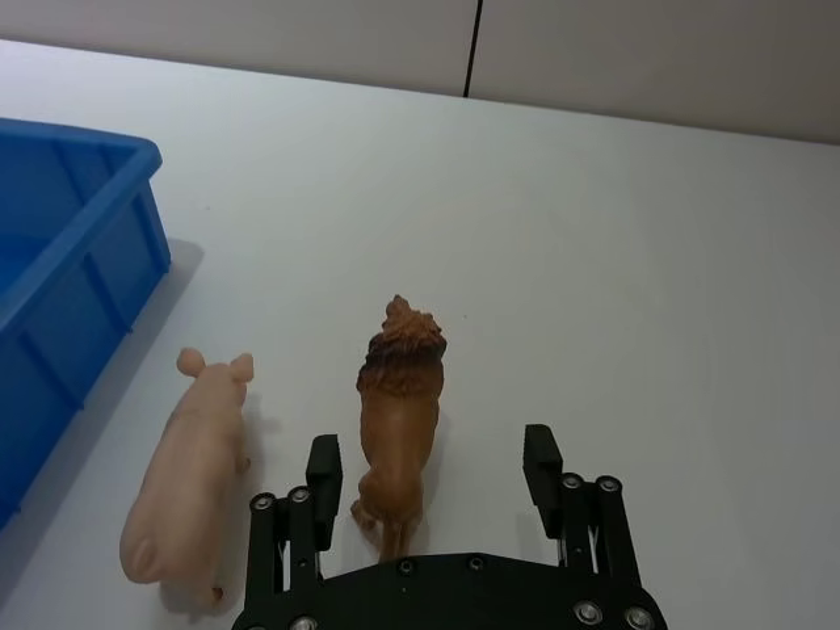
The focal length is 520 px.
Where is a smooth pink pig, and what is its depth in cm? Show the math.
Position in the image: (184, 458)
Opposite edges: (167, 586), (213, 363)
Size in pixels = √((213 − 167)² + (586 − 363)²) = 228 px
Real size ≈ 8.1 cm
Depth = focal length × real size / size in pixels = 520 × 8.1 / 228 = 18.5 cm
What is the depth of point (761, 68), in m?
0.469
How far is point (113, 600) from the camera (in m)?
0.188
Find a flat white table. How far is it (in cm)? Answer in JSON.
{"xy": [655, 261], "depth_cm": 36.4}
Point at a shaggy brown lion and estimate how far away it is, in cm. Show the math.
Position in the image: (397, 412)
Opposite edges: (360, 424), (435, 434)
Size in pixels = √((435 − 360)² + (434 − 424)²) = 76 px
Real size ≈ 2.7 cm
Depth = focal length × real size / size in pixels = 520 × 2.7 / 76 = 18.5 cm
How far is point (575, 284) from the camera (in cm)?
33.9
